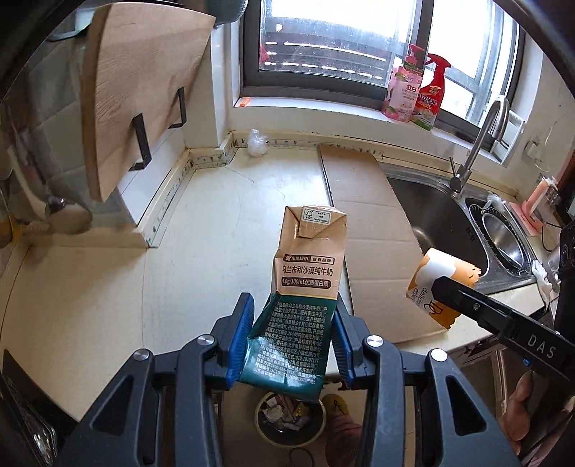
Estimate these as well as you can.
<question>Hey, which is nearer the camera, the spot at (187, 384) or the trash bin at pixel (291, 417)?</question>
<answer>The spot at (187, 384)</answer>
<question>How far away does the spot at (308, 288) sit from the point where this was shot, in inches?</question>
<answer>4.1 in</answer>
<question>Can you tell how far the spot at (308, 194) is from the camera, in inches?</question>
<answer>17.3 in</answer>
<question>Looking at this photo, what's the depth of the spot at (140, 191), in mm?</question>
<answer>310 mm</answer>
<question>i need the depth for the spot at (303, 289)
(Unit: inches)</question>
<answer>4.1 in</answer>
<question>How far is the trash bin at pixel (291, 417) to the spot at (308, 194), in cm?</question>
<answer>81.9 cm</answer>
